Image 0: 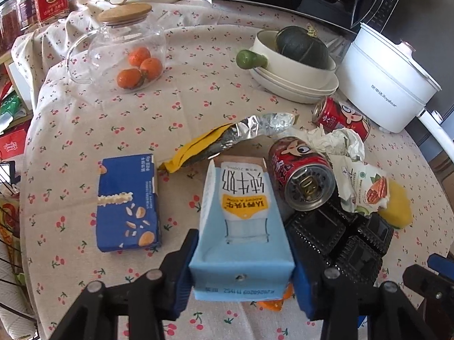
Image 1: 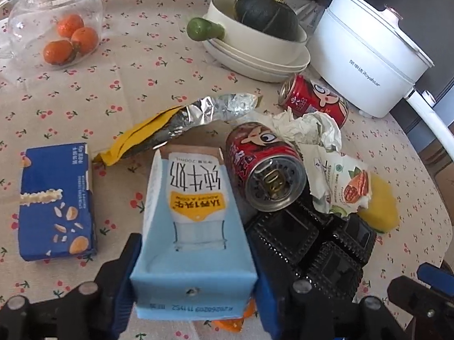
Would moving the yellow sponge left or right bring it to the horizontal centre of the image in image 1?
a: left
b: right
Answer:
a
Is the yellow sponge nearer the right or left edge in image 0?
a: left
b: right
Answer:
b
